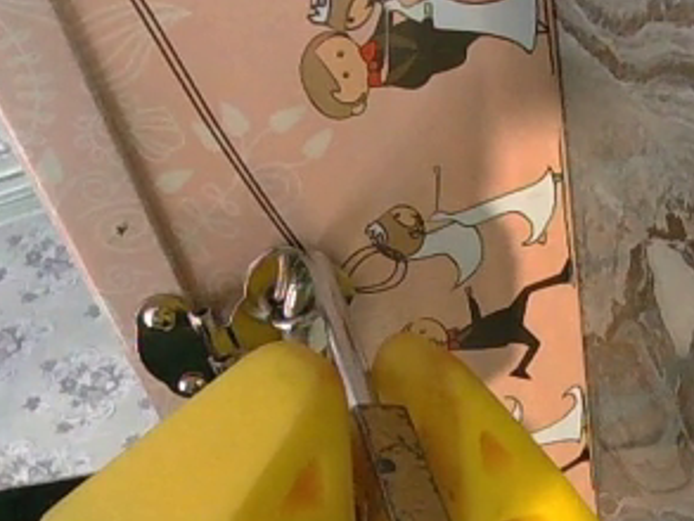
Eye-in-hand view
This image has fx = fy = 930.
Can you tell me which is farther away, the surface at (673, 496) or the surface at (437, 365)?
surface at (673, 496)

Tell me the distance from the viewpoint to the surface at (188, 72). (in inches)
5.6

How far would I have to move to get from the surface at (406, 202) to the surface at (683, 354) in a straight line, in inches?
2.1

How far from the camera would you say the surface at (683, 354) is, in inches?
5.6

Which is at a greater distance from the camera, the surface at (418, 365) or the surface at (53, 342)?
surface at (53, 342)

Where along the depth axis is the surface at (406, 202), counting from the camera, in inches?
6.4

